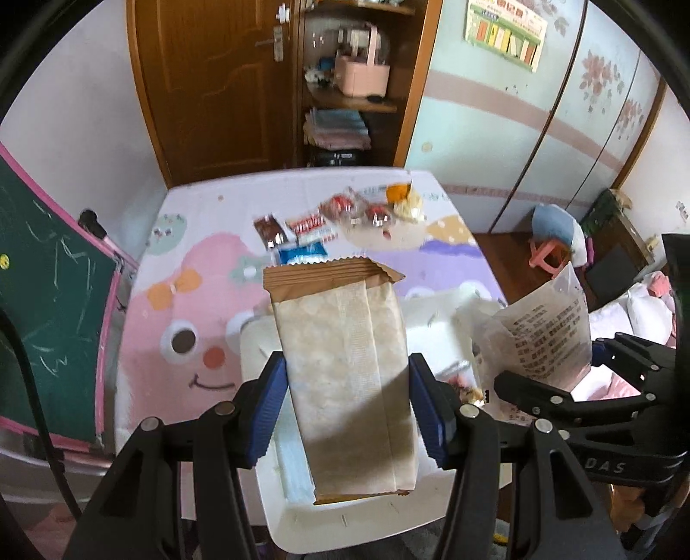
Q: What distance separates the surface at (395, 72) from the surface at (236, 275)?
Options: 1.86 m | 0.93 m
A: 0.93 m
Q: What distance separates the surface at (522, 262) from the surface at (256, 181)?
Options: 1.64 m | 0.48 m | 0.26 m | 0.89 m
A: 1.64 m
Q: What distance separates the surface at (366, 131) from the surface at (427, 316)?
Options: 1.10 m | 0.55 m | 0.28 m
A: 1.10 m
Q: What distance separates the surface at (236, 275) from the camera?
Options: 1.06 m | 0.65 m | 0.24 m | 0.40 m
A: 0.40 m
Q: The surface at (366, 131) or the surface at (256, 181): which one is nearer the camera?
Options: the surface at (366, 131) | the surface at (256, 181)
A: the surface at (256, 181)
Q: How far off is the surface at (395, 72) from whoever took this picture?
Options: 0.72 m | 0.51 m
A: 0.72 m
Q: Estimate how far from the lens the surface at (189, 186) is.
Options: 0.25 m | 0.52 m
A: 0.52 m
